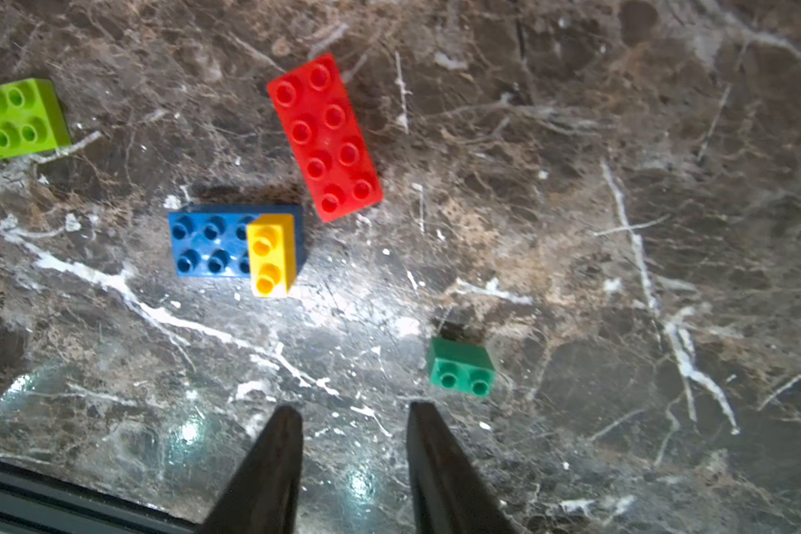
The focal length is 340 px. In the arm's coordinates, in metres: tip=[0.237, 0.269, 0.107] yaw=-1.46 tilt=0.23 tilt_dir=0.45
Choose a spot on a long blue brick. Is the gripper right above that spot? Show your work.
Long blue brick: pixel (205, 246)
Where the gripper would land: (371, 279)
Offset right in the picture ≈ -0.083 m
Offset up in the picture ≈ 0.021 m
Picture right, in the arm's axes = (cos(yaw), sin(yaw)) = (cos(-1.46), sin(-1.46)) = (0.111, -0.994)
Picture up, in the arm's axes = (-sin(yaw), cos(yaw)) = (0.994, 0.111)
Move = offset right × picture right + offset up × picture up = -0.083 × (0.111, -0.994) + 0.021 × (0.994, 0.111) = (0.012, 0.085) m
New position = tip + move = (0.237, 0.269) + (0.012, 0.085) = (0.249, 0.354) m
Length of the move = √(0.012² + 0.085²) = 0.086 m
Lined up (within 0.02 m)? 0.086 ≥ 0.02, so no
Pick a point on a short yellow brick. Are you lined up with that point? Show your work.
Short yellow brick: pixel (272, 256)
Where the gripper would land: (371, 279)
Offset right in the picture ≈ -0.042 m
Offset up in the picture ≈ 0.025 m
Picture right, in the arm's axes = (cos(yaw), sin(yaw)) = (cos(-1.46), sin(-1.46)) = (0.111, -0.994)
Picture up, in the arm's axes = (-sin(yaw), cos(yaw)) = (0.994, 0.111)
Move = offset right × picture right + offset up × picture up = -0.042 × (0.111, -0.994) + 0.025 × (0.994, 0.111) = (0.020, 0.045) m
New position = tip + move = (0.237, 0.269) + (0.020, 0.045) = (0.257, 0.314) m
Length of the move = √(0.020² + 0.045²) = 0.049 m
Lined up (within 0.02 m)? 0.049 ≥ 0.02, so no
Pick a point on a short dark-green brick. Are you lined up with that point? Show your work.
Short dark-green brick: pixel (462, 366)
Where the gripper would land: (371, 279)
Offset right in the picture ≈ 0.048 m
Offset up in the picture ≈ -0.036 m
Picture right, in the arm's axes = (cos(yaw), sin(yaw)) = (cos(-1.46), sin(-1.46)) = (0.111, -0.994)
Picture up, in the arm's axes = (-sin(yaw), cos(yaw)) = (0.994, 0.111)
Move = offset right × picture right + offset up × picture up = 0.048 × (0.111, -0.994) + (-0.036) × (0.994, 0.111) = (-0.030, -0.052) m
New position = tip + move = (0.237, 0.269) + (-0.030, -0.052) = (0.207, 0.217) m
Length of the move = √((-0.030)² + (-0.052)²) = 0.060 m
Lined up (within 0.02 m)? 0.060 ≥ 0.02, so no
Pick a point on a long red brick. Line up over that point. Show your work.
Long red brick: pixel (324, 138)
Where the gripper would land: (371, 279)
Offset right in the picture ≈ -0.021 m
Offset up in the picture ≈ 0.072 m
Picture right, in the arm's axes = (cos(yaw), sin(yaw)) = (cos(-1.46), sin(-1.46)) = (0.111, -0.994)
Picture up, in the arm's axes = (-sin(yaw), cos(yaw)) = (0.994, 0.111)
Move = offset right × picture right + offset up × picture up = -0.021 × (0.111, -0.994) + 0.072 × (0.994, 0.111) = (0.069, 0.029) m
New position = tip + move = (0.237, 0.269) + (0.069, 0.029) = (0.306, 0.298) m
Length of the move = √(0.069² + 0.029²) = 0.075 m
Lined up already (within 0.02 m)? 0.075 ≥ 0.02, so no
